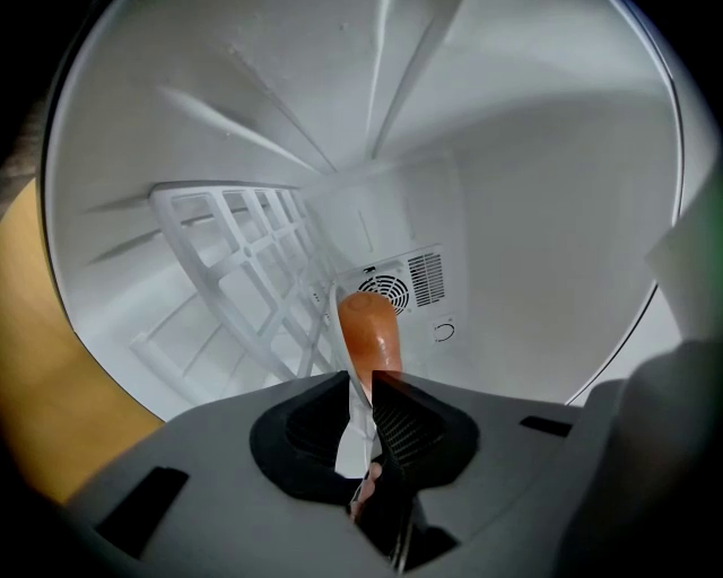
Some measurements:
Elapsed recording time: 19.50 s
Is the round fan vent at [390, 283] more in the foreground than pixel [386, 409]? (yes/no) No
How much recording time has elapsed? 19.50 s
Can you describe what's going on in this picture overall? A grey and black gripper reaches into a white, fridge-like compartment. A smooth orange-brown rounded object is just beyond its jaws, with vents on the back wall and a white grid shelf to the left. A yellowish surface shows outside the opening.
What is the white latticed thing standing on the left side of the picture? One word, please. Shelf
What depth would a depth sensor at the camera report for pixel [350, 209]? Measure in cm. 20.0
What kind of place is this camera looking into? The inside of a white, fridge-like compartment
